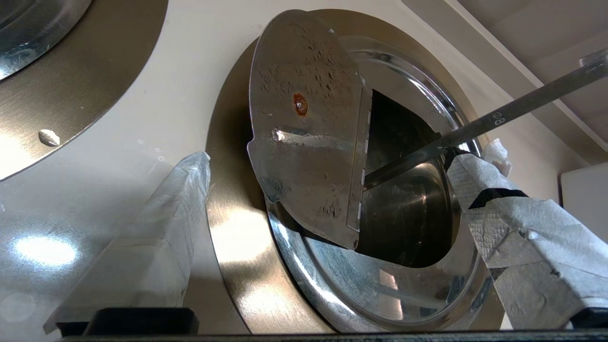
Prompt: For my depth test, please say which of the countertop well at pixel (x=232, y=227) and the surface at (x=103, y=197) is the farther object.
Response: countertop well at pixel (x=232, y=227)

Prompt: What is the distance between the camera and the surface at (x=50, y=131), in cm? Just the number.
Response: 13.2

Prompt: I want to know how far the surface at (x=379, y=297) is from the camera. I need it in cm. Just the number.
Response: 19.4

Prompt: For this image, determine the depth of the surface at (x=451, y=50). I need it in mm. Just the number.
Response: 326

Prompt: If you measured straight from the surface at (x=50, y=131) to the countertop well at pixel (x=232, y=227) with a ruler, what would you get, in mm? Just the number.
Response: 92

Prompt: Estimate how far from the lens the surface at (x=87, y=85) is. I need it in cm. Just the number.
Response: 14.2

